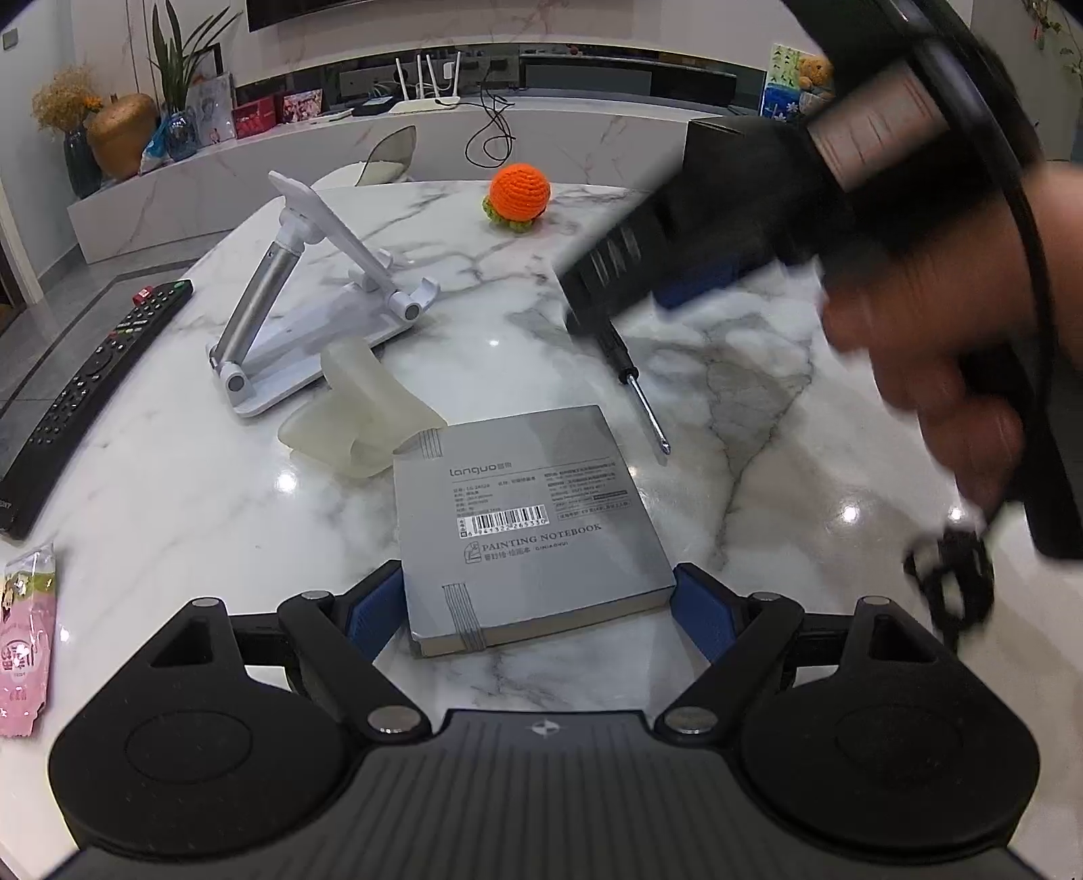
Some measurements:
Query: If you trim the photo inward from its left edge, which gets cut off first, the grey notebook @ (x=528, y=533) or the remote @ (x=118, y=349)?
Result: the remote
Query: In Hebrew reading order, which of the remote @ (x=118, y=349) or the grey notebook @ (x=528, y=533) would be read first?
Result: the grey notebook
